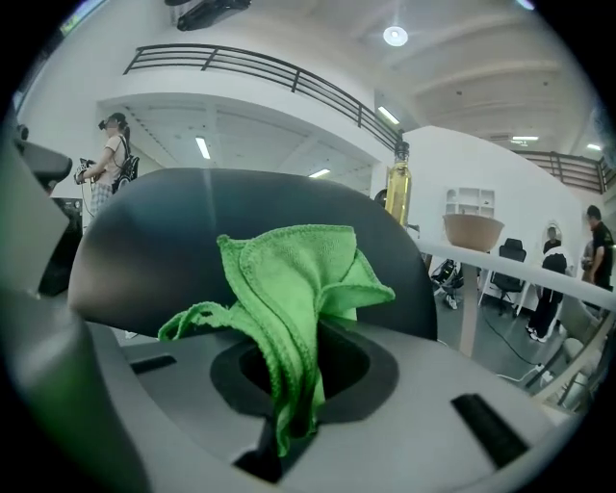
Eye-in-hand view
I need to know if pixel <433, 185> is closer than 4 meters to the camera. Reply YES or NO.
YES
What's the distance between pixel <337, 127> and pixel <270, 143>, in m?
1.64 meters
Depth to pixel <337, 127>, please. Use m.
2.01 meters
Please tell me whether pixel <422, 206> or pixel <246, 156> is farther from the camera.
Pixel <246, 156>
Ranking pixel <292, 134> and pixel <227, 117> by distance from the camera, which comes out farther?
Pixel <292, 134>
